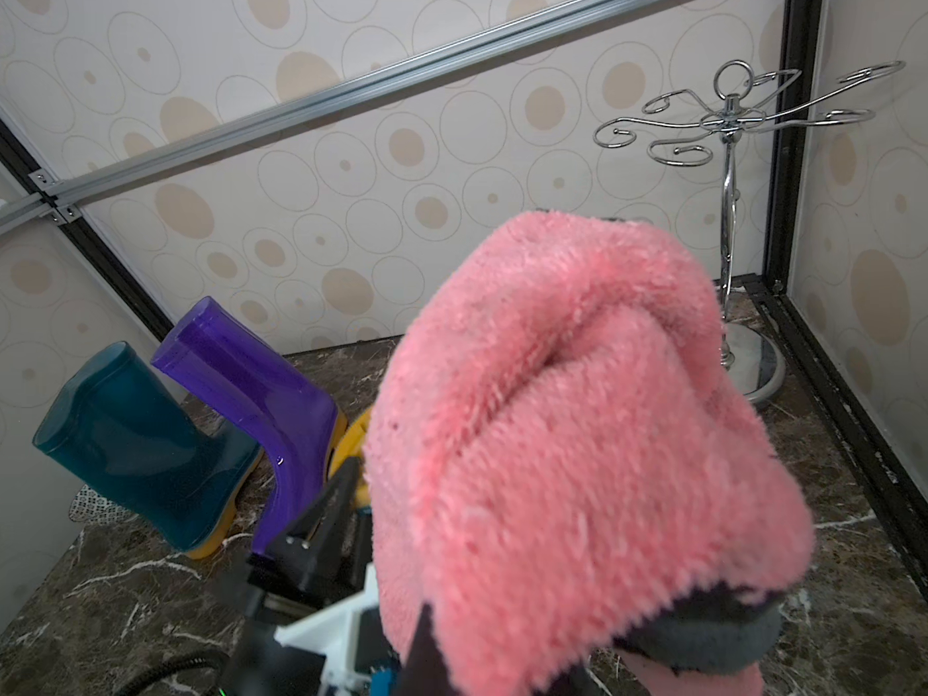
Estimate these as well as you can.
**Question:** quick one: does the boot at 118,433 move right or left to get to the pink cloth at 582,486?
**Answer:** right

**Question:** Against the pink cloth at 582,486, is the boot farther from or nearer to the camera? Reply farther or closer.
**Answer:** farther

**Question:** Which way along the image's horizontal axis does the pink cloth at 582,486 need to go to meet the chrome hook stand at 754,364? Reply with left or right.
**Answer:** right

